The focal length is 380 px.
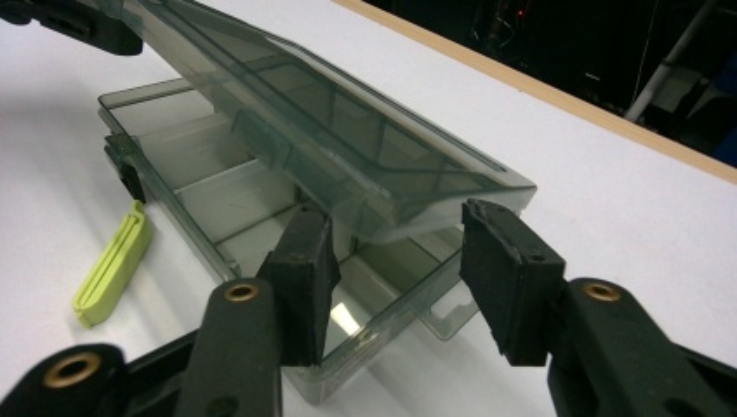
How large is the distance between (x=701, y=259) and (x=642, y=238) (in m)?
0.033

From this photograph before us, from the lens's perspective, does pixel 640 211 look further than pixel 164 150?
Yes

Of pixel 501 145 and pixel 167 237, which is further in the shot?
pixel 501 145

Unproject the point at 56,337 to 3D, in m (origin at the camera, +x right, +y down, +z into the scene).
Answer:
(-0.125, 0.052, 0.151)

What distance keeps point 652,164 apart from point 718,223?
0.213 ft

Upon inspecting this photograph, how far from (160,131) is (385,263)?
5.15 inches

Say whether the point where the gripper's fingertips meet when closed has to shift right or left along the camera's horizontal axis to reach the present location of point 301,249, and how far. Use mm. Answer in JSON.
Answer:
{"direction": "left", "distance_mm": 22}

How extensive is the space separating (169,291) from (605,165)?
30.6cm

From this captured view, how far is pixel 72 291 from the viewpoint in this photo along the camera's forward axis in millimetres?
166

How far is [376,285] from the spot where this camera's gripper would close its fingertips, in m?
0.081

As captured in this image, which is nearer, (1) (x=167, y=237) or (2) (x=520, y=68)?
(1) (x=167, y=237)

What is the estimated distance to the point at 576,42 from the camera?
1.653m

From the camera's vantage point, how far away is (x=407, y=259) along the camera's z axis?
17.3 centimetres

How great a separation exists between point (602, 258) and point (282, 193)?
0.187 meters

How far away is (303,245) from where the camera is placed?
80 millimetres

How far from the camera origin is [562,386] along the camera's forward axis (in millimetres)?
68

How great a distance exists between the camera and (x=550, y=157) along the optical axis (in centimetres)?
29.1

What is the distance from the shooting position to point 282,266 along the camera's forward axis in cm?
7.4

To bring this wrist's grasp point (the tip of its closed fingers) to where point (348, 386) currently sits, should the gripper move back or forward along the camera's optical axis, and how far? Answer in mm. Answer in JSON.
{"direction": "forward", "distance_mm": 39}

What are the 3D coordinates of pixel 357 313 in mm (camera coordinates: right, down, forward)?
(-5, 49, 174)

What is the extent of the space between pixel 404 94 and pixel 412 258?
0.689 ft

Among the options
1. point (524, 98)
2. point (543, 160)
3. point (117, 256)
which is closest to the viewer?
point (117, 256)

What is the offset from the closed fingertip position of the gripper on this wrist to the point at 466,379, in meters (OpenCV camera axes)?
(0.033, 0.066, 0.046)

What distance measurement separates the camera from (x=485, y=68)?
0.459 m

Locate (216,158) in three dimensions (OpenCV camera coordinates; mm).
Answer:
(-89, -29, 223)

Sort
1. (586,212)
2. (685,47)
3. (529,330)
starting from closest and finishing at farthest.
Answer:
(529,330), (586,212), (685,47)

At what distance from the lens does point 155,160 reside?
0.646ft
